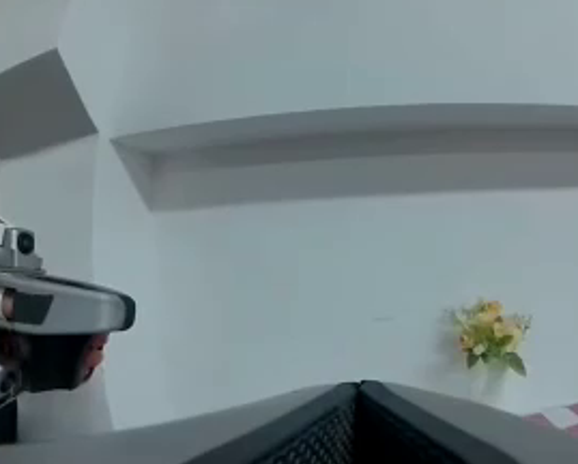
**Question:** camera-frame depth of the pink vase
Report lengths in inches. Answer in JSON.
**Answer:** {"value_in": null}

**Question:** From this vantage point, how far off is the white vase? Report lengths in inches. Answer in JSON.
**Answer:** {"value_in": 22.1}

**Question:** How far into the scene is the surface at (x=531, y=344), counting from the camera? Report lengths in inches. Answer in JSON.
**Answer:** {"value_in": 24.1}

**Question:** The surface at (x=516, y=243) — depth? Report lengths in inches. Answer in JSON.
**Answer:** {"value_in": 25.0}

